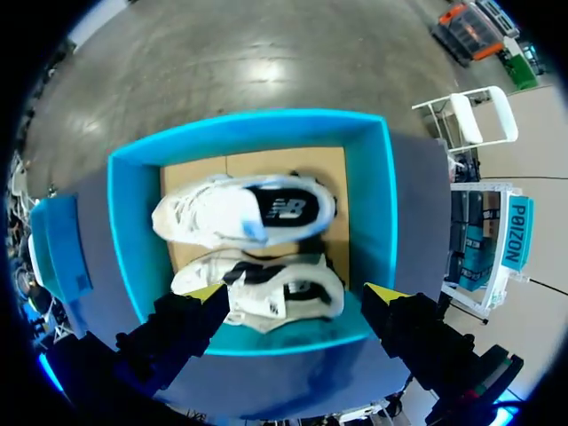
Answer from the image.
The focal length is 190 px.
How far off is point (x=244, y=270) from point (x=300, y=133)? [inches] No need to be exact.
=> roughly 8 inches
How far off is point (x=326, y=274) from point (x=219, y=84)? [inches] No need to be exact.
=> roughly 53 inches
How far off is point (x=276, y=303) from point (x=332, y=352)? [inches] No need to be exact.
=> roughly 11 inches
